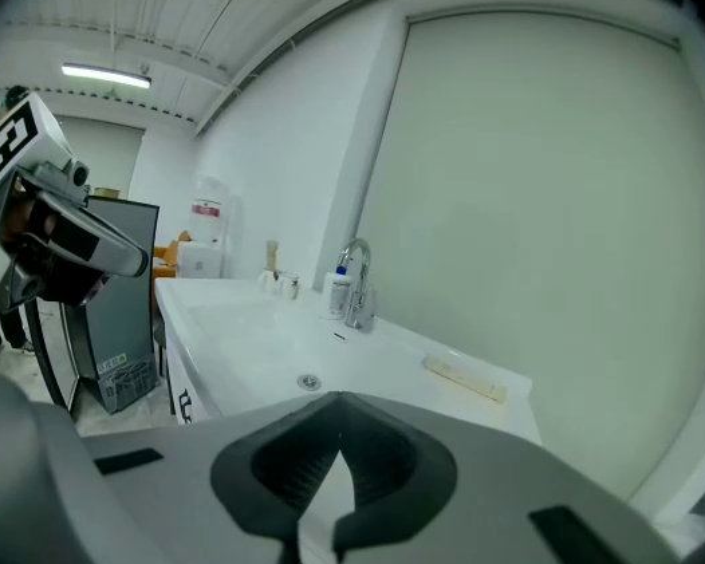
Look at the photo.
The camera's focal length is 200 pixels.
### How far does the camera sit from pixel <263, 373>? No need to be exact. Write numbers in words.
Four hundred eighty-five millimetres.

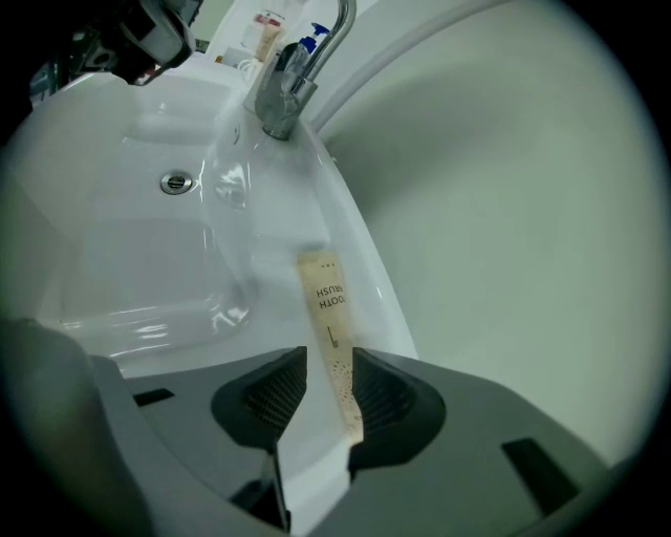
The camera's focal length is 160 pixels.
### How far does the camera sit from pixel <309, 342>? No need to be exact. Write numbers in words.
One hundred forty-two millimetres.

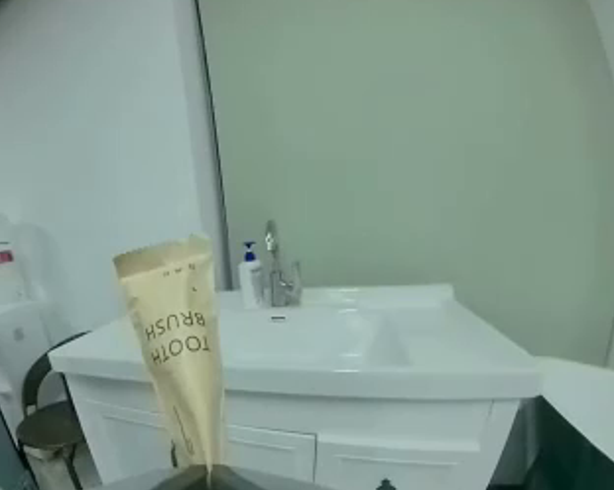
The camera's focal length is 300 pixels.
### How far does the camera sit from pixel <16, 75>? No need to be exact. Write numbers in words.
Nine hundred fifty-nine millimetres.

